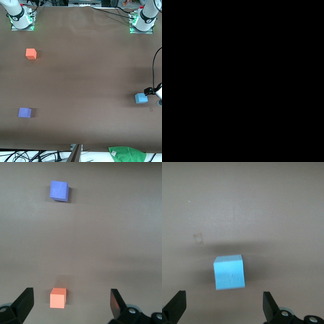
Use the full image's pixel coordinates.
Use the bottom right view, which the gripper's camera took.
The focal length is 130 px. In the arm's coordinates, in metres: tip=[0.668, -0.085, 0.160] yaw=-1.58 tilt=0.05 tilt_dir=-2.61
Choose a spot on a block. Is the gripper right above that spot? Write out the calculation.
Block: pixel (229, 272)
Where the gripper would land: (227, 266)
Offset right in the picture ≈ 0.004 m
Offset up in the picture ≈ -0.014 m
Picture right, in the arm's axes = (cos(yaw), sin(yaw)) = (cos(-1.58), sin(-1.58)) = (-0.009, -1.000)
Picture up, in the arm's axes = (-sin(yaw), cos(yaw)) = (1.000, -0.009)
Move = offset right × picture right + offset up × picture up = 0.004 × (-0.009, -1.000) + (-0.014) × (1.000, -0.009) = (-0.014, -0.004) m
Goal = tip + move = (0.668, -0.085) + (-0.014, -0.004) = (0.654, -0.089) m
Length of the move = √((-0.014)² + (-0.004)²) = 0.015 m
Lined up (within 0.02 m)? 0.015 < 0.02, so yes
